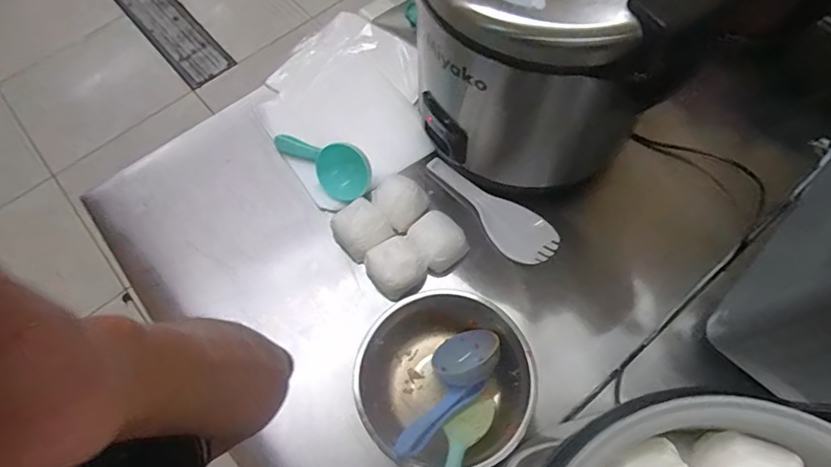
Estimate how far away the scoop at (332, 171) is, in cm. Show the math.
Endpoints: (276, 135), (352, 201)
Physical size ≈ 17.4 cm
Size in pixels = √((352 − 276)² + (201 − 135)²) = 101 px
Focal length ≈ 490 px
Depth = focal length × physical size / size in pixels = 490 × 17.4 / 101 = 84.4 cm
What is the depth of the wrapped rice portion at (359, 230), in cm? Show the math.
Endpoints: (339, 245), (381, 211)
Physical size ≈ 8.7 cm
Size in pixels = √((381 − 339)² + (245 − 211)²) = 54 px
Depth = focal length × physical size / size in pixels = 490 × 8.7 / 54 = 78.9 cm
